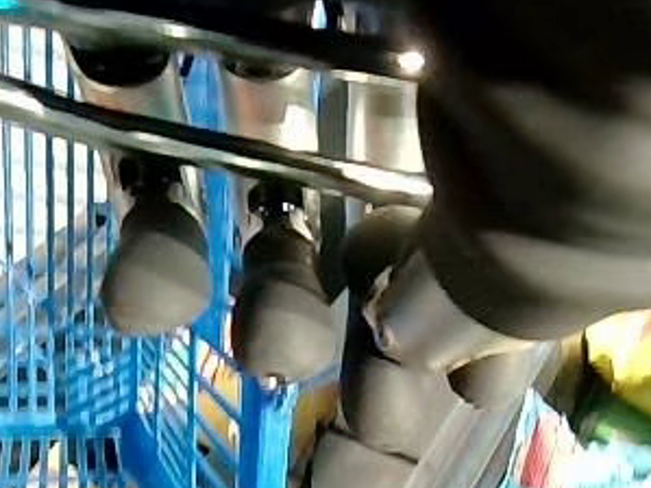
Operator: Identify whichever of point (610,129) and point (329,275) lies farther from the camera. Answer in a sentence.
Robot: Given point (610,129) and point (329,275), the farther one from the lens is point (329,275).
Operator: Based on this photo, what's the distance between point (406,199) and point (467,140)? Answer in a sentence.
Robot: The real-world distance between point (406,199) and point (467,140) is approximately 52 mm.
Operator: Give me the direct distance from point (471,382) to point (610,129). Answer in a sentence.
Robot: The vector from point (471,382) to point (610,129) has a length of 78 mm.
Operator: In this picture, how far from the camera is point (197,42)? Answer in a sentence.
Robot: The range from the camera to point (197,42) is 97 mm.
Operator: What's the depth of point (406,199) in this frame? Answer in a sentence.
Robot: The camera is separated from point (406,199) by 124 mm.
Operator: Is point (467,140) farther from the camera than point (471,382), or is it the other way around? Answer in a sentence.
Robot: Between point (467,140) and point (471,382), the object deeper in the scene is point (471,382).
